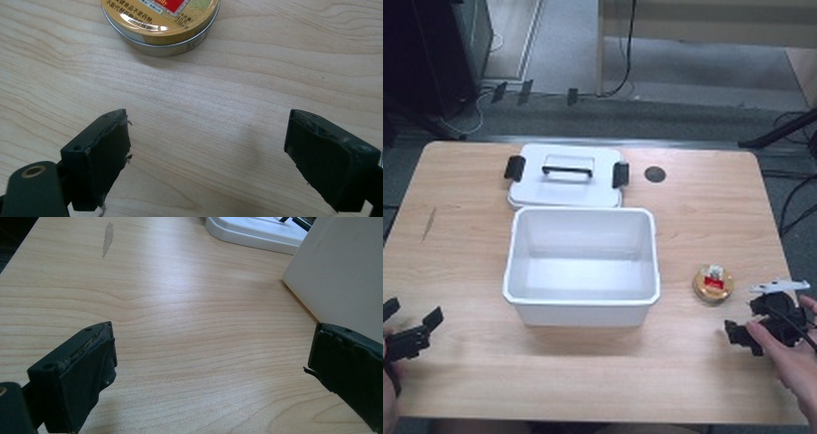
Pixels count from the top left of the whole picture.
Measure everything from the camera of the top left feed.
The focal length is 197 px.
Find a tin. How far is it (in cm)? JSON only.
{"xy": [161, 21], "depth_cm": 10.4}
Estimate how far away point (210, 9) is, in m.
0.108
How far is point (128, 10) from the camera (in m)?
0.105
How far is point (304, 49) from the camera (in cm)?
13.1
